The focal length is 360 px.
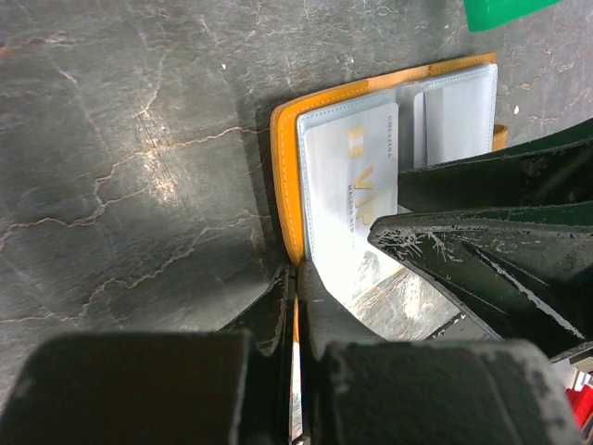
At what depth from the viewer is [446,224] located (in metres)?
0.130

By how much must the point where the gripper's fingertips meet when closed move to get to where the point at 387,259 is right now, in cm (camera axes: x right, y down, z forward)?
(4.5, -0.2, 3.4)

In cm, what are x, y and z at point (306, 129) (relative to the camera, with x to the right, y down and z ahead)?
(0.1, -3.3, 12.7)

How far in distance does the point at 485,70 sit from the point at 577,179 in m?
0.080

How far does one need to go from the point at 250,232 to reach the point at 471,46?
0.164 meters

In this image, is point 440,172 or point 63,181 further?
point 440,172

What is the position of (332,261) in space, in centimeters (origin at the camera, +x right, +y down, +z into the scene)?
(1.3, 1.6, 15.5)

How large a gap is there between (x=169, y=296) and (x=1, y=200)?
5.4 centimetres

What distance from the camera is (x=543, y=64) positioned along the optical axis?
268 mm

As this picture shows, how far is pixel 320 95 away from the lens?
133mm

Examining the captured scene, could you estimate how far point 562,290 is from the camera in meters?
0.126

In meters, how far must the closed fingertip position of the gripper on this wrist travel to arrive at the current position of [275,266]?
0.009

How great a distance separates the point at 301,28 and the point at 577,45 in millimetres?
300

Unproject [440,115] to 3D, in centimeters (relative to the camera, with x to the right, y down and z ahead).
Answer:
(6.8, -5.3, 17.6)

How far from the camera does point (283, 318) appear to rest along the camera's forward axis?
89 millimetres

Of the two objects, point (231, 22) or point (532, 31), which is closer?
point (231, 22)

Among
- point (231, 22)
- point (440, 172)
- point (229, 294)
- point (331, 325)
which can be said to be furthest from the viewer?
point (440, 172)

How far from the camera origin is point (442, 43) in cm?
18.2

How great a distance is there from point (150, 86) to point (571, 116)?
383 mm

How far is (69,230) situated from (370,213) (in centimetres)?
11.4

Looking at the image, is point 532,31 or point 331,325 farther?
point 532,31

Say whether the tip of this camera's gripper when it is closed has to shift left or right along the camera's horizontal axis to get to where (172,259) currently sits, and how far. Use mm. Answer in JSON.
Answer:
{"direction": "left", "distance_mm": 41}

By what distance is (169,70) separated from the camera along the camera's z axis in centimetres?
10.4

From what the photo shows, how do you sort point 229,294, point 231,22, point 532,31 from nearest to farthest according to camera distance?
point 231,22 → point 229,294 → point 532,31

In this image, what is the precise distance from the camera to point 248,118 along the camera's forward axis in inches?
4.88

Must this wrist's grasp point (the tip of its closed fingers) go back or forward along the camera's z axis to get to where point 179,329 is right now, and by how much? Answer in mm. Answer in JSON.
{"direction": "back", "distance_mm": 21}

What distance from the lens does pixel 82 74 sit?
0.091 meters
